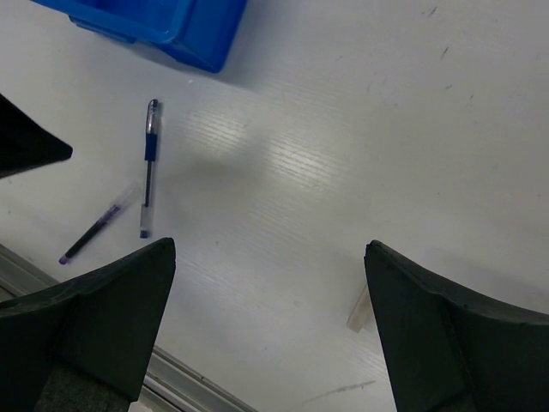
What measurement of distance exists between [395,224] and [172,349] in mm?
266

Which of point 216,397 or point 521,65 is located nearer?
point 521,65

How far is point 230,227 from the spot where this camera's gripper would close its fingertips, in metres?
0.193

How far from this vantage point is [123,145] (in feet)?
1.238

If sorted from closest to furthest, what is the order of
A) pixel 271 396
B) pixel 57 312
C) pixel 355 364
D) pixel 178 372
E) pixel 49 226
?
pixel 57 312 < pixel 355 364 < pixel 271 396 < pixel 178 372 < pixel 49 226

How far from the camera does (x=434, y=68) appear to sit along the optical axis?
0.279 meters

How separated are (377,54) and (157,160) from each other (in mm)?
244

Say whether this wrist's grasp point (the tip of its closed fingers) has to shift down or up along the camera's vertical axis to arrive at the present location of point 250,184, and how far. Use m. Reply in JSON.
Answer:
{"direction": "up", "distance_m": 0.038}

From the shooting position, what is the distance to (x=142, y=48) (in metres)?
0.369

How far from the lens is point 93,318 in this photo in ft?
0.282

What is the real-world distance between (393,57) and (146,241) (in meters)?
0.308

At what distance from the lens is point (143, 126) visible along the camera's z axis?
369 mm

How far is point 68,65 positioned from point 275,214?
1.045 ft

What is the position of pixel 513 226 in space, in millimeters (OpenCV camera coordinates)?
(182, 18, 262)

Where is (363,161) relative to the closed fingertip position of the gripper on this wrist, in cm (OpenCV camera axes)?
(7.7, -5.6, 14.8)

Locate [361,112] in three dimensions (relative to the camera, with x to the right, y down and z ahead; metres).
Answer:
(0.070, -0.080, 0.298)

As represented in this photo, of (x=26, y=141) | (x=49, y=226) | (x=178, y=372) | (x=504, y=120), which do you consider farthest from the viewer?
(x=49, y=226)

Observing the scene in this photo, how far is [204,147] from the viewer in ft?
1.133

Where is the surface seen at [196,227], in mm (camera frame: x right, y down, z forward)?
(-88, 24, 349)

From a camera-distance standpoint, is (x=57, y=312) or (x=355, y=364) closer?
(x=57, y=312)

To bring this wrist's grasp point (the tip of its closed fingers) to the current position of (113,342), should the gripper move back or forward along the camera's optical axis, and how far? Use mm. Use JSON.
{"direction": "back", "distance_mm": 53}

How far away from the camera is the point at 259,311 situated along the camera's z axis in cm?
32.8

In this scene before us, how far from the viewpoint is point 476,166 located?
0.270 metres

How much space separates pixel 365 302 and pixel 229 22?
0.939ft

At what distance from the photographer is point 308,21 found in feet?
1.024

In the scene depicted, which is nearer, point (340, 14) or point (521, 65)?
point (521, 65)

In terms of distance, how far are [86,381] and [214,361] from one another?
0.944ft
